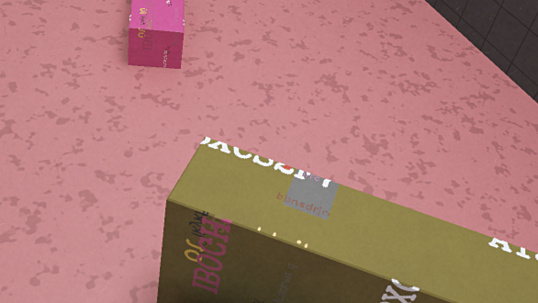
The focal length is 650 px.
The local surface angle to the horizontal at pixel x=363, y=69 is 0 degrees.
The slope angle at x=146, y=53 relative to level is 90 degrees.
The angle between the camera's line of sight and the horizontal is 44 degrees.
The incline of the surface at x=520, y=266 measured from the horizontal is 0 degrees.
